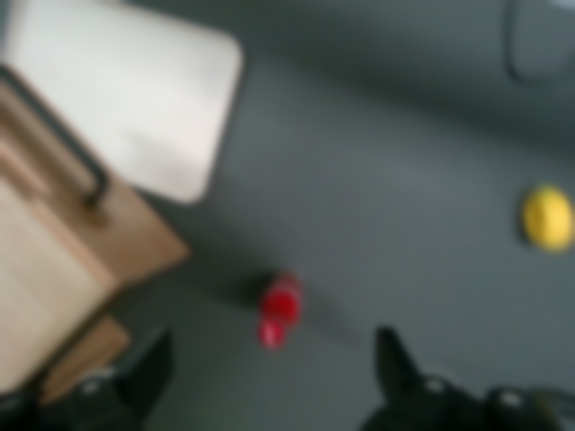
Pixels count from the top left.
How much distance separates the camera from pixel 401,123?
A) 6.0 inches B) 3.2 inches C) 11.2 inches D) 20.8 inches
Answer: D) 20.8 inches
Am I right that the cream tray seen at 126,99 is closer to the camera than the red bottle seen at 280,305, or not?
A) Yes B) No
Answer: B) No
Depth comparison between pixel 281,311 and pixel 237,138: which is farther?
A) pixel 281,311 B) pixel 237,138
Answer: B) pixel 237,138
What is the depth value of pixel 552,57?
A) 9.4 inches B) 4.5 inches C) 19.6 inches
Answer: C) 19.6 inches
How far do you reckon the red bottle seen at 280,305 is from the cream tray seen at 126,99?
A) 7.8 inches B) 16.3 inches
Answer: B) 16.3 inches
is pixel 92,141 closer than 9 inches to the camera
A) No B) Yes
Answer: A) No
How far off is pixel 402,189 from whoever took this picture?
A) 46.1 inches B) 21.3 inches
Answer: B) 21.3 inches
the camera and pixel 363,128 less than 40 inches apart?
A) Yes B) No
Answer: A) Yes
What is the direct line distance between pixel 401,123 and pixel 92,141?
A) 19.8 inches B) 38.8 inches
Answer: A) 19.8 inches
